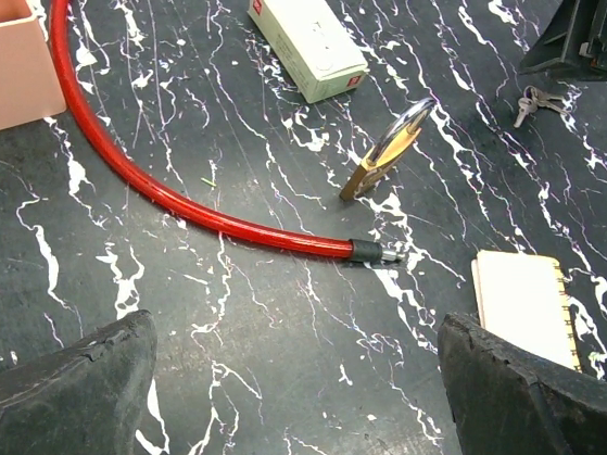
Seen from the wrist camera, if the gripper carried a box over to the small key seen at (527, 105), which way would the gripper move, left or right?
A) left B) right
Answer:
B)
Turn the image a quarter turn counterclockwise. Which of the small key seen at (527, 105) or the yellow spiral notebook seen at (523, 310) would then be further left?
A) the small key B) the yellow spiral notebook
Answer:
A)
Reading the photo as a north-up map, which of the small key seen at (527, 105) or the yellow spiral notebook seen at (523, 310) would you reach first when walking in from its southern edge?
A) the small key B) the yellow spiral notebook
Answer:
B)
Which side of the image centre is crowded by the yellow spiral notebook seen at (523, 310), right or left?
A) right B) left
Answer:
A)
